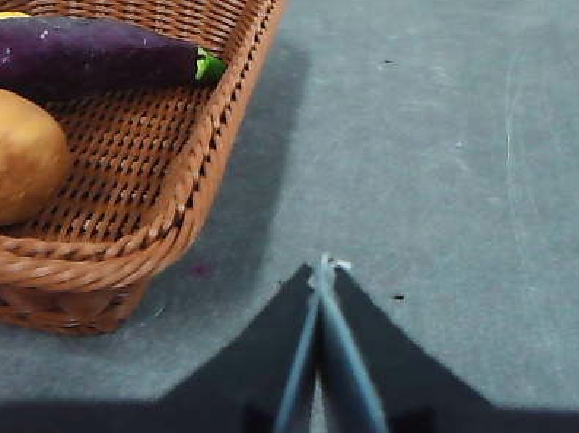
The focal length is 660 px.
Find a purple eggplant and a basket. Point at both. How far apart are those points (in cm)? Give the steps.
Purple eggplant: pixel (45, 59), depth ~ 28.7 cm
Basket: pixel (72, 270), depth ~ 19.7 cm
Offset in the image plane ~ 8.9 cm
Depth offset = 28.7 - 19.7 = 9.0 cm
Total distance = sqrt(offset in the image plane**2 + depth offset**2) = sqrt(8.9**2 + 9.0**2) = 12.7 cm
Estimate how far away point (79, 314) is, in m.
0.227
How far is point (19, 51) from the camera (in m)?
0.279
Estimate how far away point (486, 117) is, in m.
0.439
